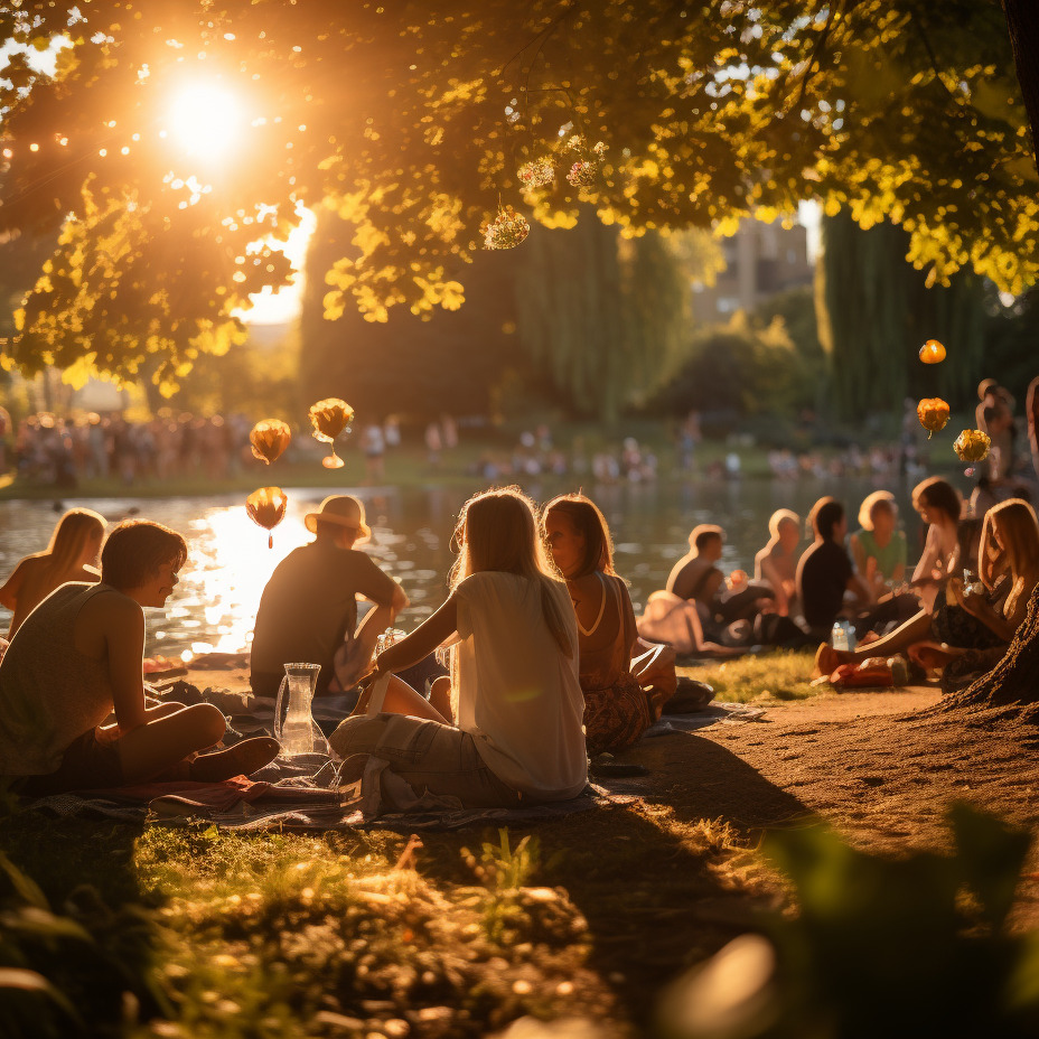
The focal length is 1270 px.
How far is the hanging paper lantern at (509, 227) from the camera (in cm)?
794.5
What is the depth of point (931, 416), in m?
9.41
